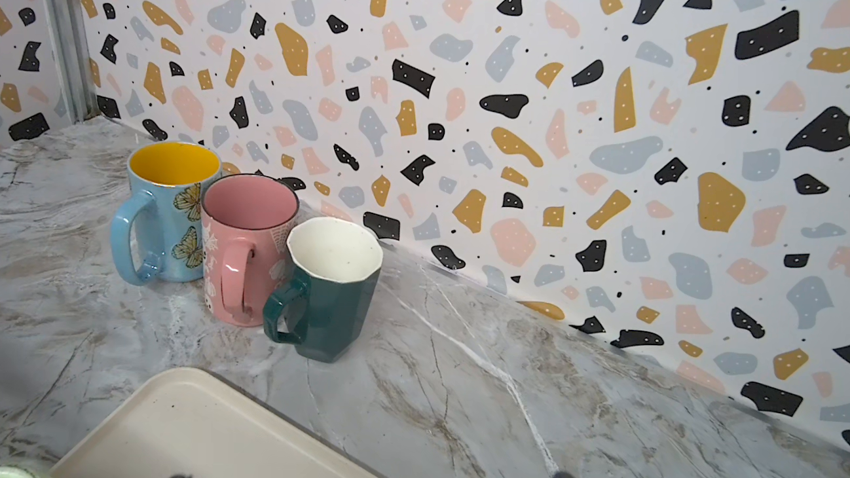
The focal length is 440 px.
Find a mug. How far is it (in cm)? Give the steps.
Pixel: (173, 171)
Opposite edges: (152, 278), (175, 142)
Size in pixels = sqrt((175 - 152)**2 + (278 - 142)**2) = 138 px
Real size ~ 13.3 cm
Distance from the camera = focal length * real size / size in pixels = 440 * 13.3 / 138 = 42.4 cm
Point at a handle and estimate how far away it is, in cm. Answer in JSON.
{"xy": [142, 201], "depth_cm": 39.2}
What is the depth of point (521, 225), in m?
0.54
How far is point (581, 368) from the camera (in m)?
0.49
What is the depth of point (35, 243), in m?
0.47
